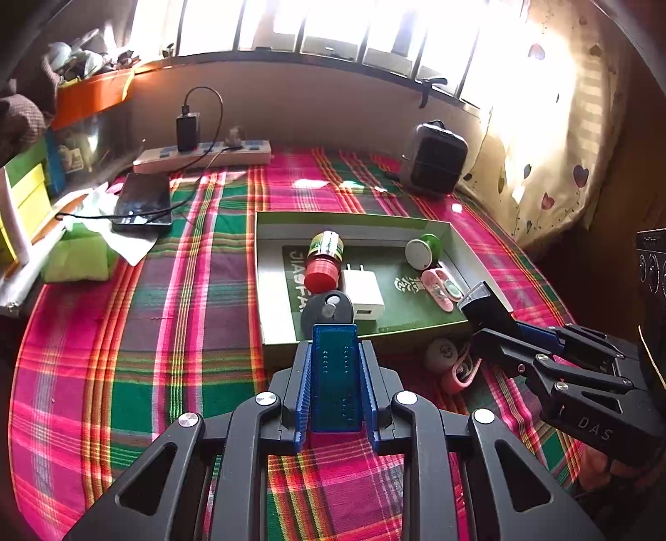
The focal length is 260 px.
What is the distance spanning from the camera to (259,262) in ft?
0.776

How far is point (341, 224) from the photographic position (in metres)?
0.270

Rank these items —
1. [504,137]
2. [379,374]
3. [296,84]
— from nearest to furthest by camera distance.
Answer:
[379,374], [296,84], [504,137]

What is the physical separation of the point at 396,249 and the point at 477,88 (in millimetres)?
615

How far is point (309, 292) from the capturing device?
0.223 metres

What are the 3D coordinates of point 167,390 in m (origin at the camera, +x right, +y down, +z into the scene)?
(-0.113, 0.074, 0.139)

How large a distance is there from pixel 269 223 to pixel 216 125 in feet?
1.321

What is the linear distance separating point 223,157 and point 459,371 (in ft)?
1.458

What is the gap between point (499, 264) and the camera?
34.0 centimetres

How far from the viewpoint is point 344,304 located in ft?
0.625

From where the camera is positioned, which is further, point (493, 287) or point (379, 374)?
point (493, 287)

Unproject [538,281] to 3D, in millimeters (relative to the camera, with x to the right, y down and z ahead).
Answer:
(360, -2, 341)

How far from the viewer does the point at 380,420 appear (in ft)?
0.239

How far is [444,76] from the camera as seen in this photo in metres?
0.448

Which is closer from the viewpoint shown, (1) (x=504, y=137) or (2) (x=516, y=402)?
(2) (x=516, y=402)

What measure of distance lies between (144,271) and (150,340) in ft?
0.266

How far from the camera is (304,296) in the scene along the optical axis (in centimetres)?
21.9
